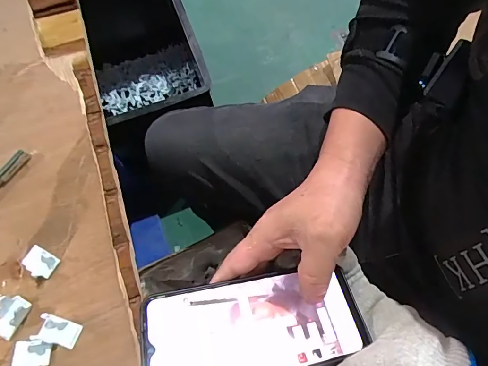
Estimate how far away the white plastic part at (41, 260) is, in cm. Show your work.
Edges: (26, 253), (53, 273)
Actual size ≈ 2.8 cm
Size in the image = √((53 − 26)² + (273 − 253)²) = 34 px
Focal length ≈ 360 px
Distance from the camera = focal length × actual size ÷ size in the image = 360 × 2.8 ÷ 34 = 29.6 cm
